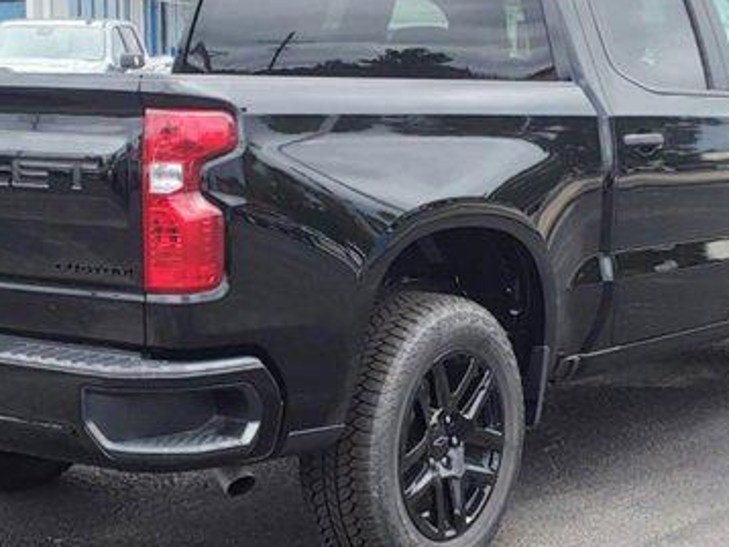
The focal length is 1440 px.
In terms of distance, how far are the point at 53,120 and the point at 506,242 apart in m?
1.54

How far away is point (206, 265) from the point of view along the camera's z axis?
348cm

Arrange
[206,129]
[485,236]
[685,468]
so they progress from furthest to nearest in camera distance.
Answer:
1. [685,468]
2. [485,236]
3. [206,129]

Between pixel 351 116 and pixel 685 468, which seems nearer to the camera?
pixel 351 116

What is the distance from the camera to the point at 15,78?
364 centimetres

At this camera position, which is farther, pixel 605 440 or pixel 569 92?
pixel 605 440

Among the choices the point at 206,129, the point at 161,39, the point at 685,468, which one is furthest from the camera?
the point at 161,39

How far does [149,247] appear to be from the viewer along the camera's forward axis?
3454mm

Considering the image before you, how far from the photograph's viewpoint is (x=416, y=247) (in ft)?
14.0

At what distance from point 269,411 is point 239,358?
0.56ft

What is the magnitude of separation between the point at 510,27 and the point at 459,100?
75 centimetres

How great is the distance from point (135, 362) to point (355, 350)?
2.17 feet

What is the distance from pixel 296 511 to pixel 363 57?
1.59 m

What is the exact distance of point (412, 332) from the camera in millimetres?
4014

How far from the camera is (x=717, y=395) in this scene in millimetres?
6629

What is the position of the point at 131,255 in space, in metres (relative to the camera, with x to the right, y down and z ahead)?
(-0.56, -0.04, 3.48)

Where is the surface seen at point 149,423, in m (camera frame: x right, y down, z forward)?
(-0.52, 0.37, 3.51)

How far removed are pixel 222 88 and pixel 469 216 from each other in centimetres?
92

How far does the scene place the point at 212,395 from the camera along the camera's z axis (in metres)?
3.57

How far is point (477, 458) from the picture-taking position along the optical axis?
4.39m

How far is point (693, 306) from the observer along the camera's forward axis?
529 centimetres

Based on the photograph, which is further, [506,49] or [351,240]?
[506,49]

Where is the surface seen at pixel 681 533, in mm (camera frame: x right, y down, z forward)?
(1015, 836, 4690)
